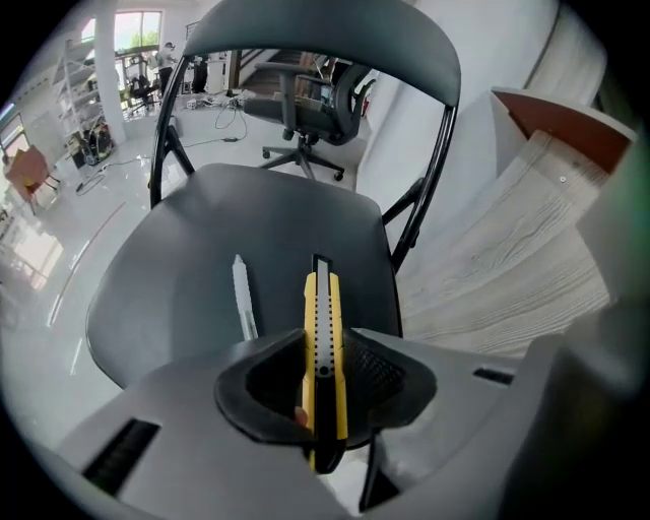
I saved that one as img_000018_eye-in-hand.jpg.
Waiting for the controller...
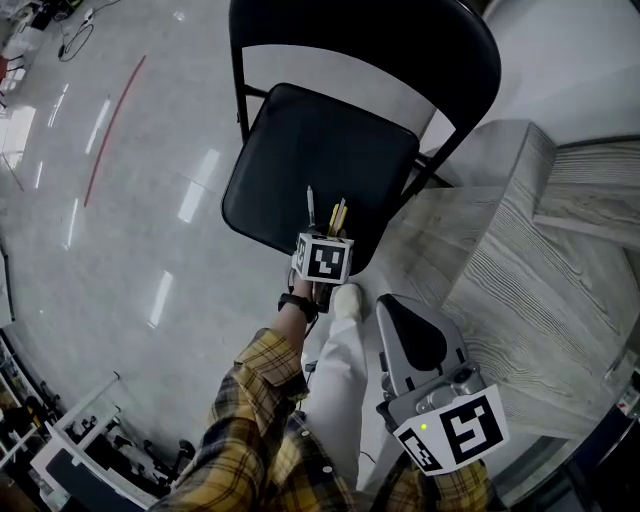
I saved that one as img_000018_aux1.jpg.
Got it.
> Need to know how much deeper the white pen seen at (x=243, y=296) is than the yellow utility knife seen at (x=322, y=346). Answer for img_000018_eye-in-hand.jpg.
42 millimetres behind.
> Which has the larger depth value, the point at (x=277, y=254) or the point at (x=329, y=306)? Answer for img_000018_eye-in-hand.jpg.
The point at (x=277, y=254), I'd say.
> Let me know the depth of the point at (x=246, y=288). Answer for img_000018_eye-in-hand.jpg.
Around 144 millimetres.
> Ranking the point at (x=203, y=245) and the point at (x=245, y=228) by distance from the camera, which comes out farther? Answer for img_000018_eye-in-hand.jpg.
I'd go with the point at (x=245, y=228).
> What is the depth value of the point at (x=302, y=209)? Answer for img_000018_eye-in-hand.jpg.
Roughly 232 millimetres from the viewpoint.
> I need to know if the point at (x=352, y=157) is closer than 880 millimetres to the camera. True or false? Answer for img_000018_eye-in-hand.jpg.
false
